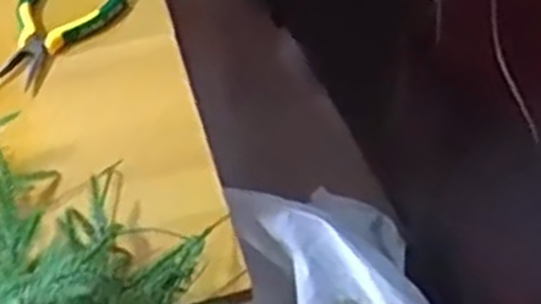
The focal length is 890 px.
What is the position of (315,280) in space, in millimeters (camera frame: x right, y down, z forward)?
(49, 139, 973)

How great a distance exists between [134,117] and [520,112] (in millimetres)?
309

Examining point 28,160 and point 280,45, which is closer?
point 28,160

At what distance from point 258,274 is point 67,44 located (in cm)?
41.7

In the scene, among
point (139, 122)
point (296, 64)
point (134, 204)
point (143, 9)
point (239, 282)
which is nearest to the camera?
point (239, 282)

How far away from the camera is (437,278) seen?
1011 millimetres

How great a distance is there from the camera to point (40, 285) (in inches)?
17.15

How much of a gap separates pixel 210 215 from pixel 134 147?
11.1 centimetres

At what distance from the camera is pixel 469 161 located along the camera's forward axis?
821mm

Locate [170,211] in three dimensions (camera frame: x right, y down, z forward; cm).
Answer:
(-7.3, 4.4, 65.1)

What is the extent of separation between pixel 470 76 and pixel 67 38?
0.364 metres

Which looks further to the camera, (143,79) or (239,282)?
(143,79)

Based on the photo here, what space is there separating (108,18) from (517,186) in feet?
1.289

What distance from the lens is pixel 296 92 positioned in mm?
1611

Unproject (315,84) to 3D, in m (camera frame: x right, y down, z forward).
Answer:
(0.078, -0.115, 1.521)

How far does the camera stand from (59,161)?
28.44 inches

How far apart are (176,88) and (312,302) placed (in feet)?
1.144

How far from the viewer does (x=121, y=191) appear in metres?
0.674

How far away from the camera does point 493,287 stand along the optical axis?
85.5 centimetres

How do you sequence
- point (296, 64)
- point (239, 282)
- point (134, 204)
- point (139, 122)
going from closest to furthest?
point (239, 282)
point (134, 204)
point (139, 122)
point (296, 64)

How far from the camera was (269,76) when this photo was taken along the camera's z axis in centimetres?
175.7

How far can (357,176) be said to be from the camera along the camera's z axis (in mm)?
1434

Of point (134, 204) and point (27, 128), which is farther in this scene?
point (27, 128)
